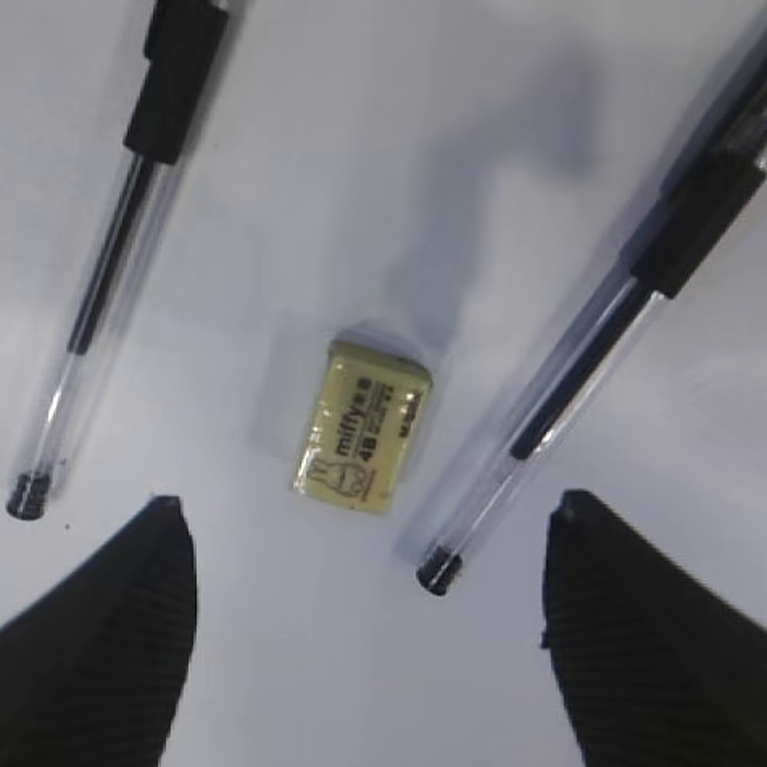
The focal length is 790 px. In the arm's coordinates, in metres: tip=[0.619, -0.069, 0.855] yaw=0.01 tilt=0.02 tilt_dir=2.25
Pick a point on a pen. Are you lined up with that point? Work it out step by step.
Pen: pixel (703, 203)
Where the gripper would land: (366, 392)
Error right in the picture ~ 0.065 m
Error up in the picture ~ 0.036 m
Picture right, in the arm's axes = (cos(yaw), sin(yaw)) = (cos(0.01), sin(0.01)) = (1.000, 0.010)
Picture up, in the arm's axes = (-sin(yaw), cos(yaw)) = (-0.010, 1.000)
Move = error right * picture right + error up * picture up = 0.065 * (1.000, 0.010) + 0.036 * (-0.010, 1.000) = (0.065, 0.037) m
Target = tip + move = (0.619, -0.069) + (0.065, 0.037) = (0.684, -0.032) m
Length of the move = sqrt(0.065**2 + 0.037**2) = 0.075 m
Lined up (within 0.02 m)? 0.075 >= 0.02, so no
